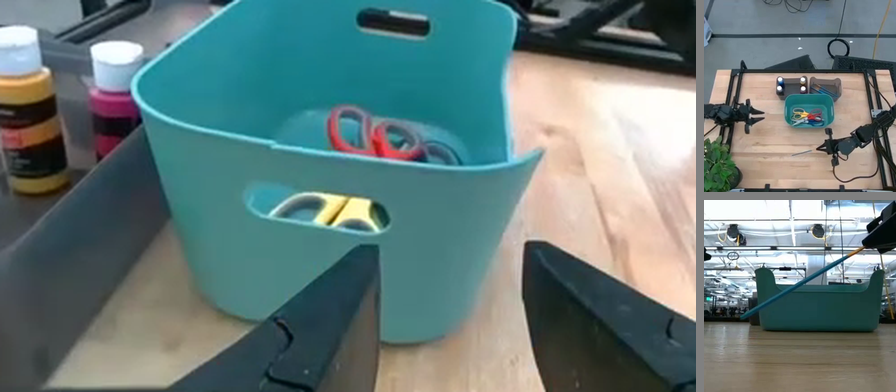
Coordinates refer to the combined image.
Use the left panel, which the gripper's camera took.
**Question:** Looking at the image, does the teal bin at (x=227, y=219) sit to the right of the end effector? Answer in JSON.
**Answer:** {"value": false}

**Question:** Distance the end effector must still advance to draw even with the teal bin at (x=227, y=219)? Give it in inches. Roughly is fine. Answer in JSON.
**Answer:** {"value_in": 5}

